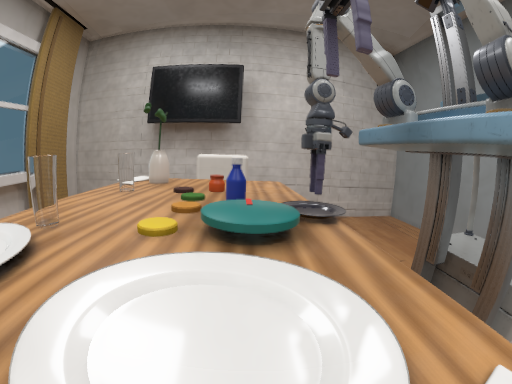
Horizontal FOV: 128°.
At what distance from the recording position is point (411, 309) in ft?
0.559

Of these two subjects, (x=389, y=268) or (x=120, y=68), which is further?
(x=120, y=68)

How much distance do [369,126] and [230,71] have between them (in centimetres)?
231.8

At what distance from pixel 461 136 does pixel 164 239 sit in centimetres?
52.6

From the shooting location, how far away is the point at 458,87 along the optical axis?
37.8 centimetres

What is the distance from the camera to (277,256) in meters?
0.310

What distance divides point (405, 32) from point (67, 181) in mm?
5713

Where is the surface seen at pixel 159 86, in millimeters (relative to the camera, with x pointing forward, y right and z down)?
(2689, -1313, -1435)

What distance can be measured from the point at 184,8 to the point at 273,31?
4.590 ft

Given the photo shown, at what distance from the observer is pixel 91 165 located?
3.030m

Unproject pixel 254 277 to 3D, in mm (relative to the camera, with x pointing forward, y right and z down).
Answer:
(224, -2, 88)

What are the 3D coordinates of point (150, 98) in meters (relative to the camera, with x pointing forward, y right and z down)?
(2.719, -1.445, -1.280)

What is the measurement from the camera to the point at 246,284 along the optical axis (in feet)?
0.717

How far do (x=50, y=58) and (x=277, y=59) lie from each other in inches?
127.89

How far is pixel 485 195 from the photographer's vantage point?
163.5cm

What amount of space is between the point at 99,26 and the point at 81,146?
6.552 feet

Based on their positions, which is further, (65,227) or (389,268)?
(65,227)

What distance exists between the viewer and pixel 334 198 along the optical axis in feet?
11.265

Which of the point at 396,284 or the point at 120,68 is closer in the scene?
the point at 396,284

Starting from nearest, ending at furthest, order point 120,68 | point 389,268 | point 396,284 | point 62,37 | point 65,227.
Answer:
point 396,284 < point 389,268 < point 65,227 < point 62,37 < point 120,68

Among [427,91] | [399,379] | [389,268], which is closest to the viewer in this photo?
[399,379]

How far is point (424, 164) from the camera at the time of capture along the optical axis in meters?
2.726

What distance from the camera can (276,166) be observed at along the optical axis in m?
3.282
